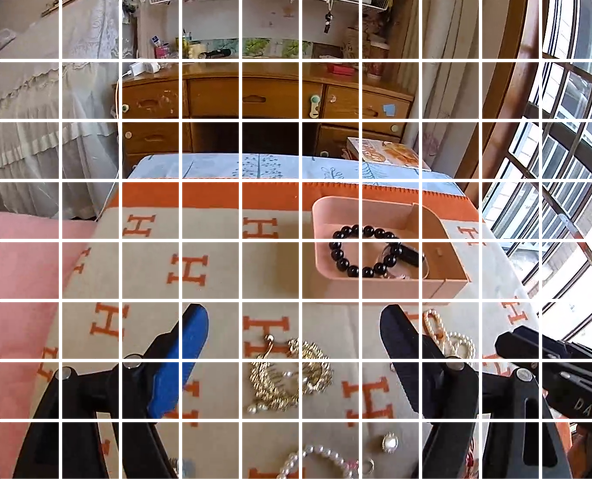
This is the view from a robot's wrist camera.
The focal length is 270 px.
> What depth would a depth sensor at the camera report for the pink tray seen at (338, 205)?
0.340m, roughly.
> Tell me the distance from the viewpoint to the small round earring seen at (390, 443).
Looks like 0.171m.
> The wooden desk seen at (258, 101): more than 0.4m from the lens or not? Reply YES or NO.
YES
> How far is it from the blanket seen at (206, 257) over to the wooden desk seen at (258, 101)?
approx 0.764m
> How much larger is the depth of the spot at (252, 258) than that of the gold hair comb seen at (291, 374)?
The spot at (252, 258) sits 0.090m further back.
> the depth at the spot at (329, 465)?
Depth: 0.161m.
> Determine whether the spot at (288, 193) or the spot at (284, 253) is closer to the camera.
The spot at (284, 253).
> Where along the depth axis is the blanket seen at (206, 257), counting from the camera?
I'd estimate 0.303m.
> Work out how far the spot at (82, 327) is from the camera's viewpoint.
Roughly 0.211m.
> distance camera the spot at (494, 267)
That's 0.338m.
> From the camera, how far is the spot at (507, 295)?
Looks like 0.300m.
